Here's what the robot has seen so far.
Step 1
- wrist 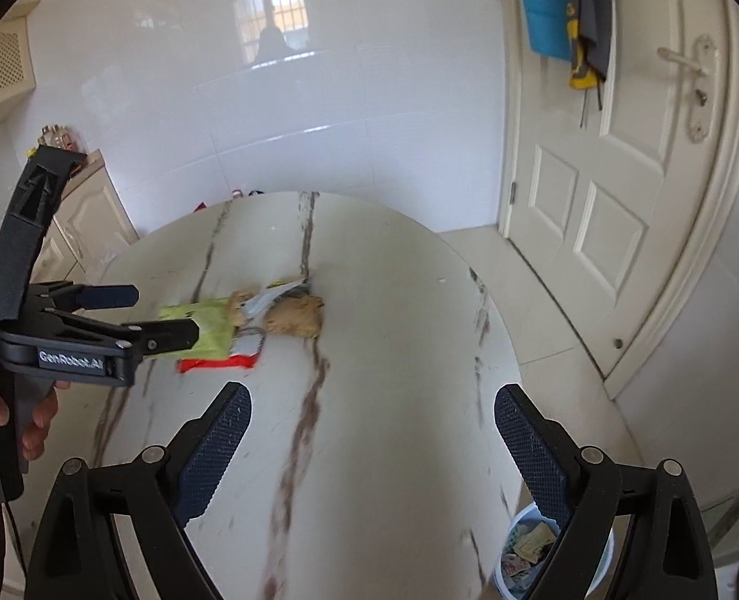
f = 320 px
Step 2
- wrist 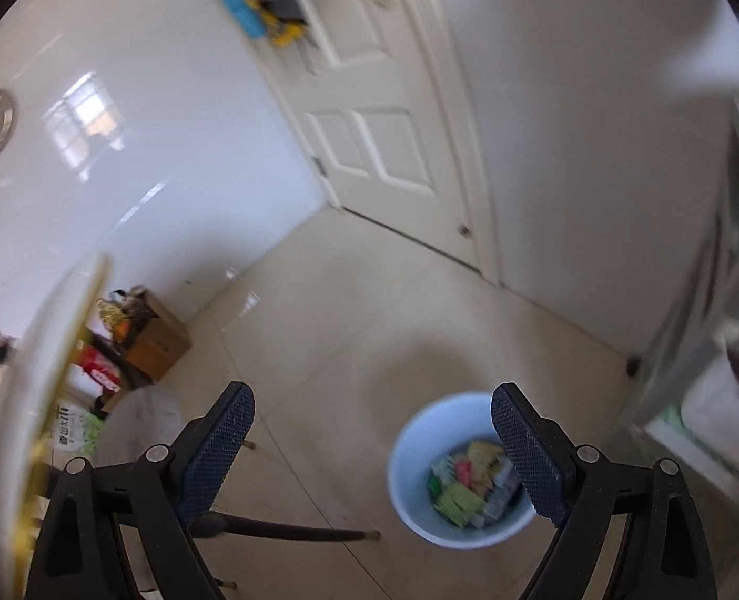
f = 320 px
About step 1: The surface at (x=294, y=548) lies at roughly 122 mm from the camera.
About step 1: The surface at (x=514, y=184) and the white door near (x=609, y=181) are 572 mm apart.
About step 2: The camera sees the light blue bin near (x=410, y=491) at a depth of 501 mm.
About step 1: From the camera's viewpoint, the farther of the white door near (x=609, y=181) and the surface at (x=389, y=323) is the white door near (x=609, y=181).
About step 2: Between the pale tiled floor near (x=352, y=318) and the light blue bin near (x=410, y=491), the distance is 619 mm.
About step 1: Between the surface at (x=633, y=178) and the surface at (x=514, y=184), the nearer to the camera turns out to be the surface at (x=633, y=178).
